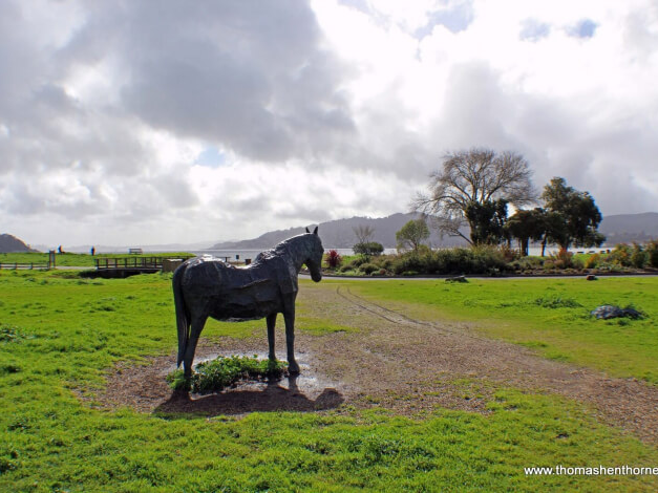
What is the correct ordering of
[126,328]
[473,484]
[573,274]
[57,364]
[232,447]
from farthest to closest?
[573,274] → [126,328] → [57,364] → [232,447] → [473,484]

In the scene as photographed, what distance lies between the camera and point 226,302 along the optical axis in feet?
23.7

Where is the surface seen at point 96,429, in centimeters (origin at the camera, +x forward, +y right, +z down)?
(514, -294, 232)

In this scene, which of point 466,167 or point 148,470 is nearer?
point 148,470

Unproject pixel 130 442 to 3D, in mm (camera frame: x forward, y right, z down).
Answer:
(4790, -2335, 2310)

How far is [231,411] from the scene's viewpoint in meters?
6.04

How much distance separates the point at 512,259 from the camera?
1449 inches

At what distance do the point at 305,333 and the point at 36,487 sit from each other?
821 centimetres

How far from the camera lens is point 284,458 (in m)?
4.34

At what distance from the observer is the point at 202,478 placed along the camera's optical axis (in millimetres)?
3986

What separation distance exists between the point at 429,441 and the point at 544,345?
668cm

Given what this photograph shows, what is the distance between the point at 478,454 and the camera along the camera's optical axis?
4472 millimetres

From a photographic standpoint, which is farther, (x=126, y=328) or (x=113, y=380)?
(x=126, y=328)

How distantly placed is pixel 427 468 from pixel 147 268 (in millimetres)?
39653

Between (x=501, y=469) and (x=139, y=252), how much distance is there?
3217 inches

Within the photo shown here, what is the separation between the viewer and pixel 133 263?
4579cm

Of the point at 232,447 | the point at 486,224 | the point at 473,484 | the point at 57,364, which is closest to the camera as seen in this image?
the point at 473,484

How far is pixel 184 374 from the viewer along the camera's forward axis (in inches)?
275

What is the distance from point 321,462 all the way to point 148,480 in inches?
67.6

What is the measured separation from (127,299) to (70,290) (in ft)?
20.9

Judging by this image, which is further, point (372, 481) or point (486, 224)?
point (486, 224)

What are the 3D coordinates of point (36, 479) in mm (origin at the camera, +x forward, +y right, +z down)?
(3982, -2856, 2282)

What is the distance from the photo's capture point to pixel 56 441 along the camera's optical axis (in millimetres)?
4745
